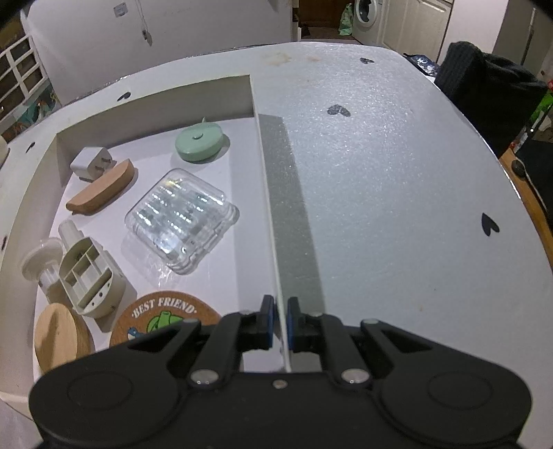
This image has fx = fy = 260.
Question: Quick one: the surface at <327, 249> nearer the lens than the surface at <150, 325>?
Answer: No.

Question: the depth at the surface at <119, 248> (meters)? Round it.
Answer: Roughly 0.20 metres.

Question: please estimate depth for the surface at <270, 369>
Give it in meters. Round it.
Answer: Roughly 0.14 metres.

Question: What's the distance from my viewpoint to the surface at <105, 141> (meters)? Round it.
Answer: Roughly 0.26 metres.

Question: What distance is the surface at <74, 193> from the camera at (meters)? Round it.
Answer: Roughly 0.23 metres.

